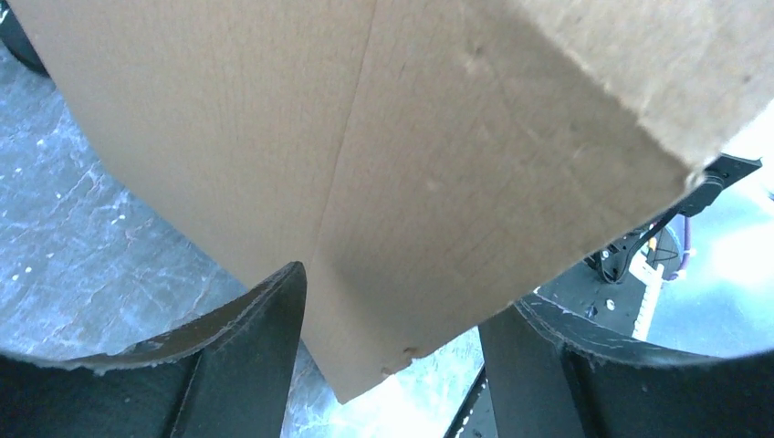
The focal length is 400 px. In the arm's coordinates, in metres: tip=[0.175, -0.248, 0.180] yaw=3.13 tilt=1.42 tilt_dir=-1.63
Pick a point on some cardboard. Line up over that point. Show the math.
Cardboard: pixel (423, 145)
Going straight down, the gripper lands at: (320, 352)
Error right in the image ≈ -0.016 m (measured in the arm's xy plane; from this camera angle, the point appears right of the landing spot)
Error up in the image ≈ -0.004 m
Image right, in the arm's axes = (cos(yaw), sin(yaw)) = (cos(3.13), sin(3.13)) = (-1.000, 0.012)
Image up, in the arm's axes = (-sin(yaw), cos(yaw)) = (-0.012, -1.000)
Move = error right × image right + error up × image up = -0.016 × (-1.000, 0.012) + (-0.004) × (-0.012, -1.000) = (0.016, 0.004) m
Target = tip + move = (0.175, -0.248) + (0.016, 0.004) = (0.191, -0.244) m
Length of the move = √(0.016² + 0.004²) = 0.016 m
Lined up before moving (within 0.02 m)? 0.016 < 0.02, so yes
